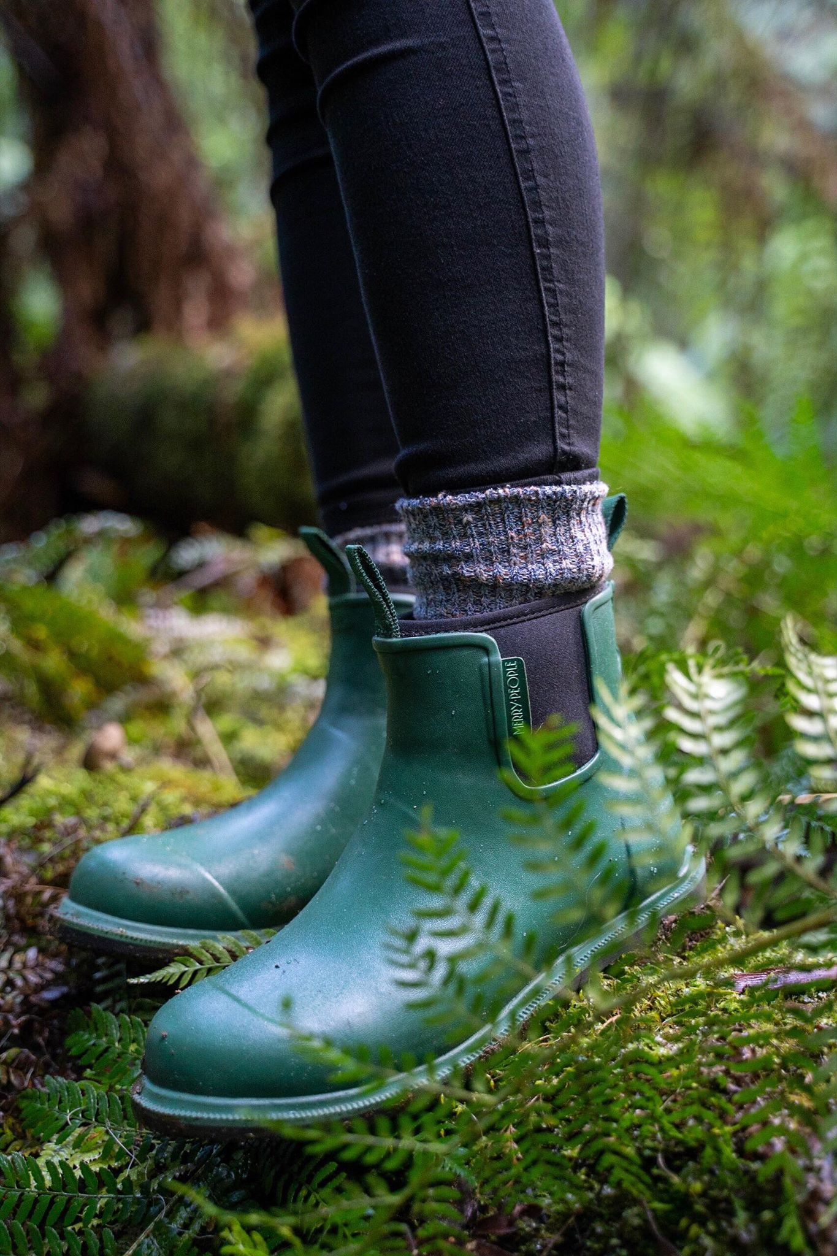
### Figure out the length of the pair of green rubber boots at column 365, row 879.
13.1 in.

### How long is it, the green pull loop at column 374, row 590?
1.7 in.

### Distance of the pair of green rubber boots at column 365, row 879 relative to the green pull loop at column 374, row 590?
5.0 in.

